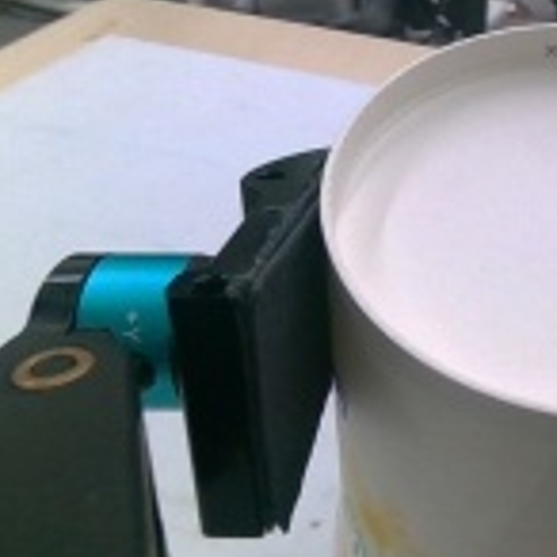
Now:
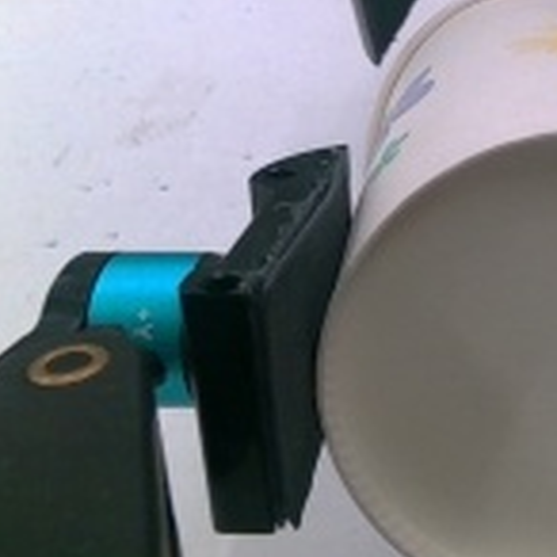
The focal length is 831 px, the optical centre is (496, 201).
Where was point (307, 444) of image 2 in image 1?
on the gripper
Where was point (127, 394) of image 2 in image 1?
on the gripper
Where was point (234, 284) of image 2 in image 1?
on the gripper
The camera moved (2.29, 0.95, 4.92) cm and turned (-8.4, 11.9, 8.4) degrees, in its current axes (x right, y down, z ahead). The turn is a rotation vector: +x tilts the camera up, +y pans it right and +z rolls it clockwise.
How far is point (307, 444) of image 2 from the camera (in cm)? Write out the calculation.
In image 1: it moves with the camera, so can't triangulate
Depth by eye ≈ 8.4 cm
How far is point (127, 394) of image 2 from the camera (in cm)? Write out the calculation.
In image 1: it moves with the camera, so can't triangulate
Depth by eye ≈ 6.4 cm
